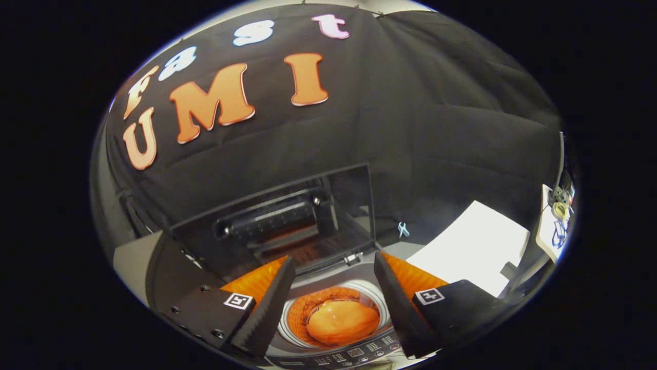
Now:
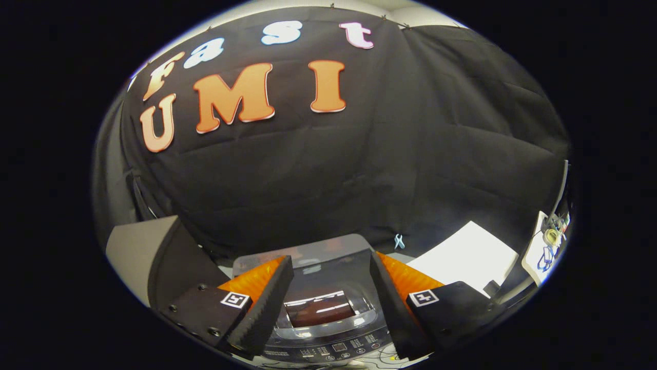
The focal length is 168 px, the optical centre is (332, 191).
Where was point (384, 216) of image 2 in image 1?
[384, 205]
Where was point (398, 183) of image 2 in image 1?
[393, 170]
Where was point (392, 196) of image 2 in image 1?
[389, 183]
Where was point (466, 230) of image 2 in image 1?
[471, 211]
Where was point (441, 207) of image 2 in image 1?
[441, 190]
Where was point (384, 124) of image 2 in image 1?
[370, 110]
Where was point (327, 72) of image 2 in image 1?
[304, 65]
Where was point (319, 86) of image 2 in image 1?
[297, 79]
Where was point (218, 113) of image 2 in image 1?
[197, 120]
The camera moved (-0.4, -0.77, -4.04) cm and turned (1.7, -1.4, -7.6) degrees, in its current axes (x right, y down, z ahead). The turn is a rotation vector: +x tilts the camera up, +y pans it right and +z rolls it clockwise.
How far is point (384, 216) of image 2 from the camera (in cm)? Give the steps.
Match in image 1: (384, 205)
Lens distortion: small
With the camera's turn undone = (384, 205) rotated by (-1.7, 1.4, 7.6) degrees = (386, 217)
Shift in x = 386 − 384 = 2 px, too small to triangulate
Estimated depth ≈ 109.9 cm
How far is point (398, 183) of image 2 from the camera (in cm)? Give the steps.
Match in image 1: (393, 170)
Lens distortion: small
With the camera's turn undone = (393, 170) rotated by (-1.7, 1.4, 7.6) degrees = (399, 183)
Shift in x = 399 − 398 = 1 px, too small to triangulate
Estimated depth ≈ 96.6 cm
